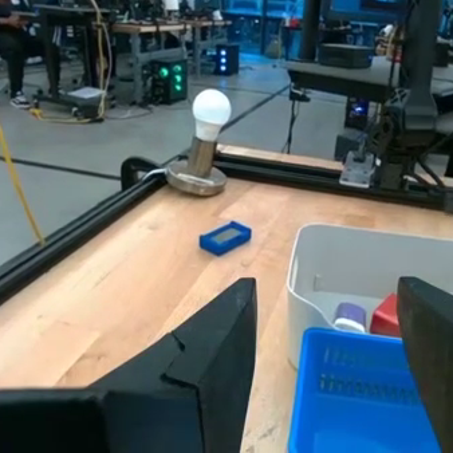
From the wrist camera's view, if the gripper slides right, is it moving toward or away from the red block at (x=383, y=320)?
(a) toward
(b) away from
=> a
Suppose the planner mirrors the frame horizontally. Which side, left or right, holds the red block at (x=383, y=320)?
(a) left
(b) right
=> a
